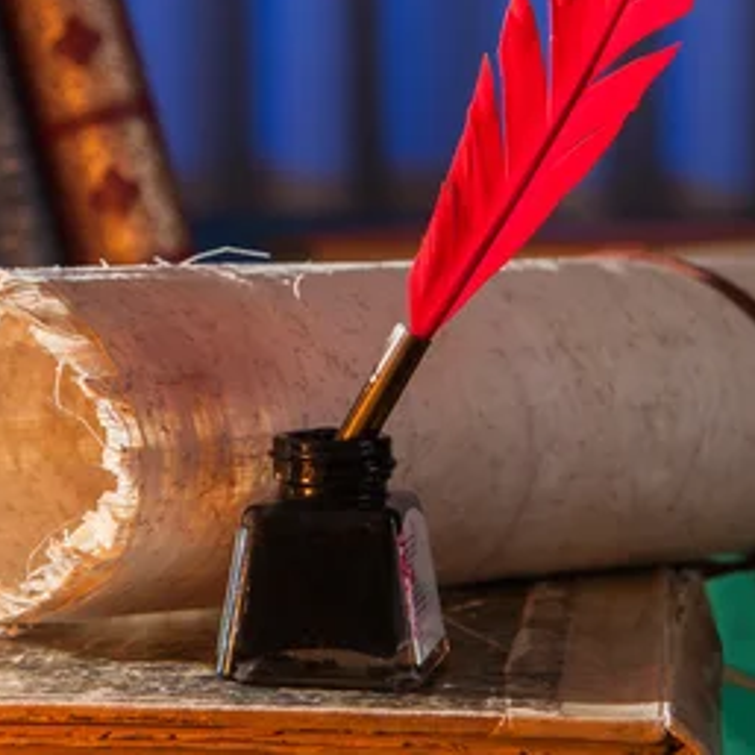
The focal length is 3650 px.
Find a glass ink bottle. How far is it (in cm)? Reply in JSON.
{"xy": [333, 574], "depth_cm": 77.3}
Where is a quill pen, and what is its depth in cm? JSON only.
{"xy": [591, 19], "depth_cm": 78.4}
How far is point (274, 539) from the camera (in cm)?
77.6
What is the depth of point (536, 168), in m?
0.78
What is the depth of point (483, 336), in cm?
88.8
